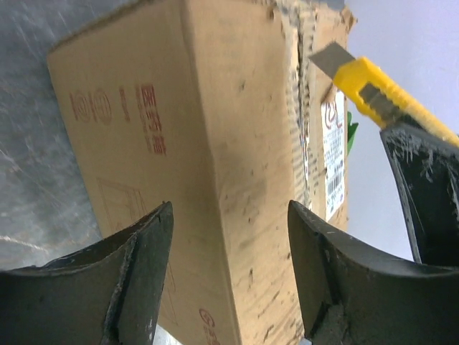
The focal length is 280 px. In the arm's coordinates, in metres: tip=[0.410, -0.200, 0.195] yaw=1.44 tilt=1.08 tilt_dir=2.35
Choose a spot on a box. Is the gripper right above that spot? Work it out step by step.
Box: at (190, 100)
Where the gripper would land: (229, 209)
Gap right in the image ~ -0.025 m
Gap up in the image ~ 0.054 m
Image right, in the arm's axes = (cos(yaw), sin(yaw)) = (cos(1.44), sin(1.44)) = (0.130, 0.991)
Image up, in the arm's axes = (-sin(yaw), cos(yaw)) = (-0.991, 0.130)
Move = gap right * image right + gap up * image up = -0.025 * (0.130, 0.991) + 0.054 * (-0.991, 0.130) = (-0.057, -0.018) m
Goal = tip + move = (0.410, -0.200) + (-0.057, -0.018) = (0.353, -0.218) m
Length of the move = sqrt((-0.057)**2 + (-0.018)**2) = 0.060 m
Lined up (within 0.02 m)? 0.060 >= 0.02, so no
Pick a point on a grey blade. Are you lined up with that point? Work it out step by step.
Grey blade: at (333, 55)
Where the gripper would land: (229, 209)
Gap right in the image ~ 0.060 m
Gap up in the image ~ 0.087 m
Image right, in the arm's axes = (cos(yaw), sin(yaw)) = (cos(1.44), sin(1.44)) = (0.130, 0.991)
Image up, in the arm's axes = (-sin(yaw), cos(yaw)) = (-0.991, 0.130)
Move = gap right * image right + gap up * image up = 0.060 * (0.130, 0.991) + 0.087 * (-0.991, 0.130) = (-0.078, 0.071) m
Goal = tip + move = (0.410, -0.200) + (-0.078, 0.071) = (0.332, -0.129) m
Length of the move = sqrt((-0.078)**2 + 0.071**2) = 0.105 m
Lined up (within 0.02 m)? 0.105 >= 0.02, so no
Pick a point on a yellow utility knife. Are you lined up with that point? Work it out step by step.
Yellow utility knife: at (378, 97)
Where the gripper would land: (229, 209)
Gap right in the image ~ 0.063 m
Gap up in the image ~ 0.060 m
Image right, in the arm's axes = (cos(yaw), sin(yaw)) = (cos(1.44), sin(1.44)) = (0.130, 0.991)
Image up, in the arm's axes = (-sin(yaw), cos(yaw)) = (-0.991, 0.130)
Move = gap right * image right + gap up * image up = 0.063 * (0.130, 0.991) + 0.060 * (-0.991, 0.130) = (-0.051, 0.070) m
Goal = tip + move = (0.410, -0.200) + (-0.051, 0.070) = (0.359, -0.130) m
Length of the move = sqrt((-0.051)**2 + 0.070**2) = 0.087 m
Lined up (within 0.02 m)? 0.087 >= 0.02, so no
